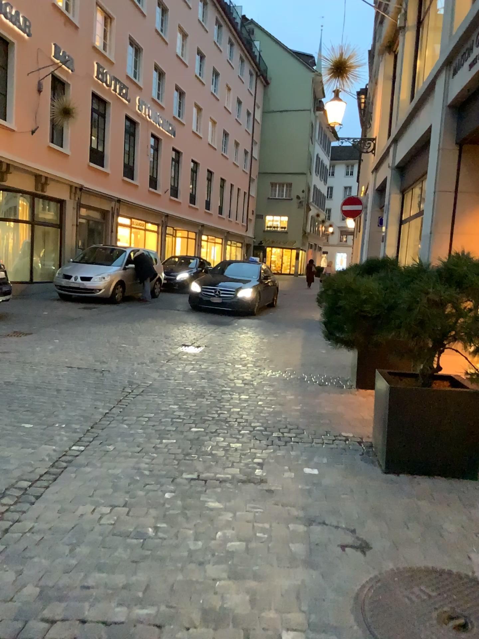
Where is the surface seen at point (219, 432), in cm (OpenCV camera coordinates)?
(-15, 95, 420)

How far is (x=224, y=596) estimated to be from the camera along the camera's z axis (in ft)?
6.92

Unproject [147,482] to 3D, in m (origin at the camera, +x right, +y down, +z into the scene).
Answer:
(-0.55, 1.01, 3.17)

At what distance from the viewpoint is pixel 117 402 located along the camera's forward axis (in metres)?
4.86

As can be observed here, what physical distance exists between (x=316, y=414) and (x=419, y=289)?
1.89 metres

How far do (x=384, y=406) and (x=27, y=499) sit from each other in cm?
224

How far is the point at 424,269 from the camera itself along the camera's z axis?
138 inches

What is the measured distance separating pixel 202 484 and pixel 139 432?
1.07m

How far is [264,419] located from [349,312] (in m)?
1.48

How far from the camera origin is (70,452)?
141 inches

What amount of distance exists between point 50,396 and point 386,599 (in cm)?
357

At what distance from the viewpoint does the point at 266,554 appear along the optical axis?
242 cm

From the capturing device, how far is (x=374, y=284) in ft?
11.1

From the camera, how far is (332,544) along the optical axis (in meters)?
2.53

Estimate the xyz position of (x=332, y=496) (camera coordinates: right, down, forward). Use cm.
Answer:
(54, 107, 307)

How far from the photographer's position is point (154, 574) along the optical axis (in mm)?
2229

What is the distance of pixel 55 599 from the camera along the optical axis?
2045mm

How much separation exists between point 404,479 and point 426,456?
23 cm
